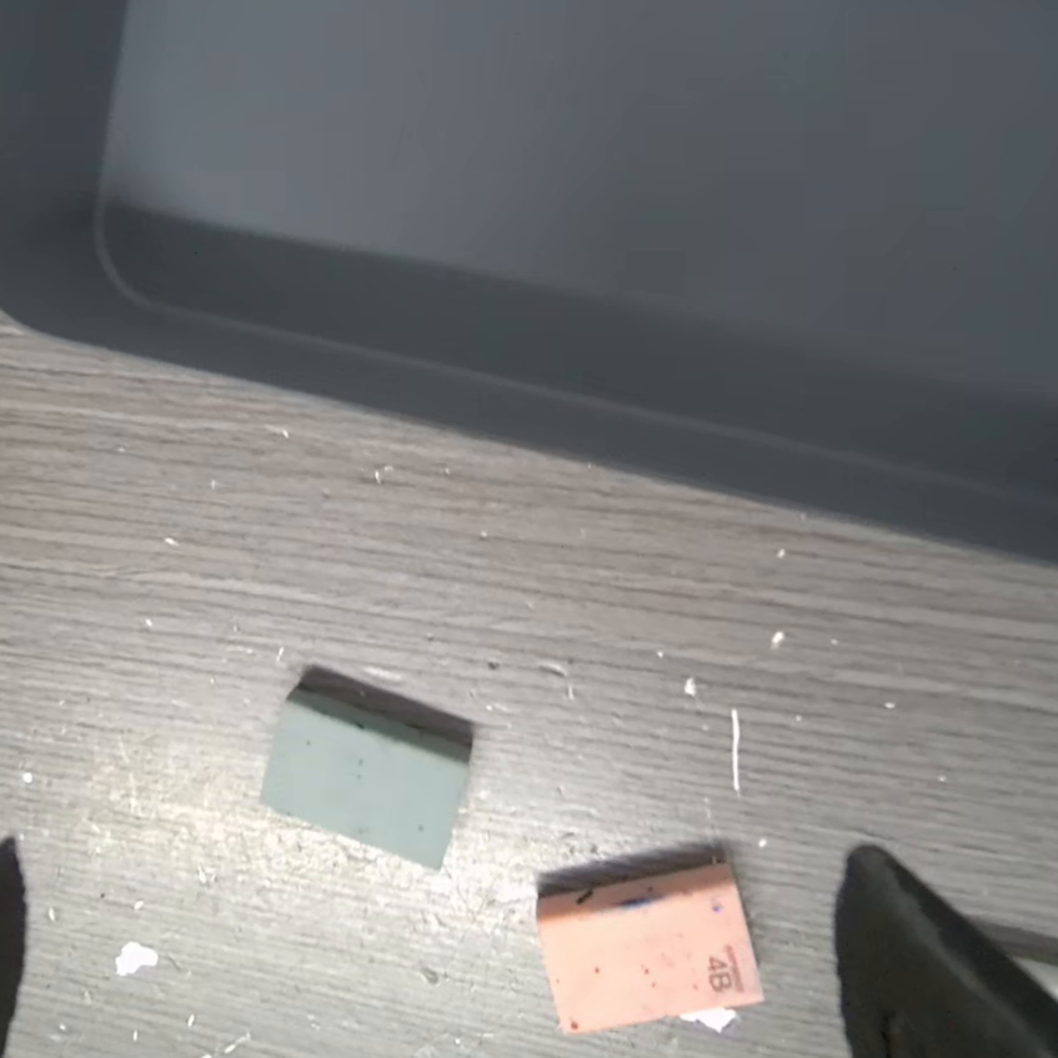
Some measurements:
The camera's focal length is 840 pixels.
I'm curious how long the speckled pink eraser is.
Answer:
44 millimetres.
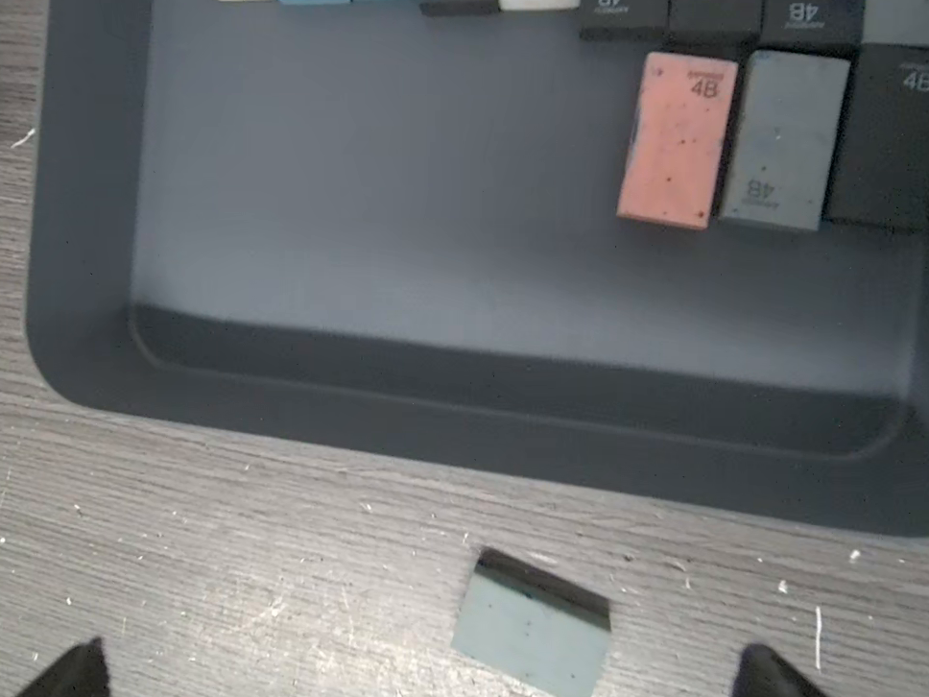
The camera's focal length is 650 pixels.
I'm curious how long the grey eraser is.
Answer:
46 millimetres.
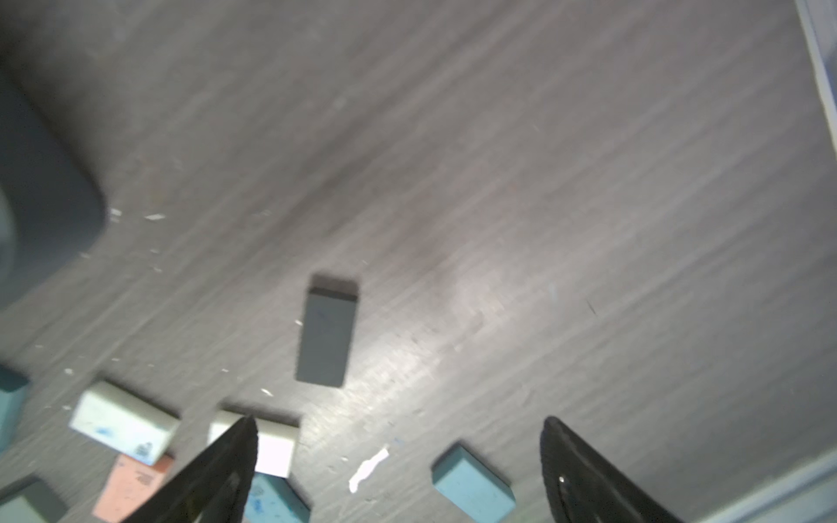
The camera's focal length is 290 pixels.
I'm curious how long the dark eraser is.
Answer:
47 millimetres.
